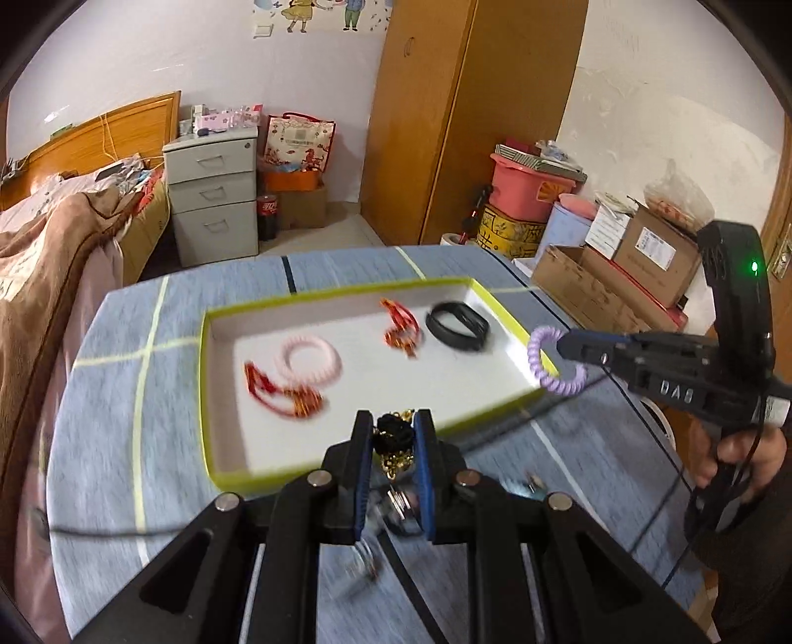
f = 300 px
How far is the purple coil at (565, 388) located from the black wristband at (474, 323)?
5.6 in
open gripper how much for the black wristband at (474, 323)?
2.5 in
